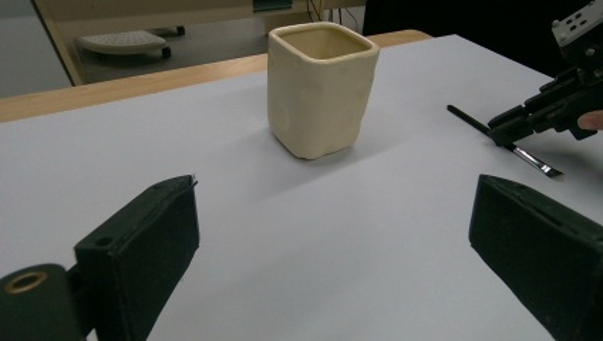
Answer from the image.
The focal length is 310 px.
| camera range to the surface at (367, 188) | 29 cm. |
| camera range to the surface at (174, 122) | 34 cm. |
| camera range to the surface at (464, 192) | 30 cm. |
| camera range to the surface at (266, 287) | 22 cm. |
| camera range to the surface at (452, 320) | 21 cm. |
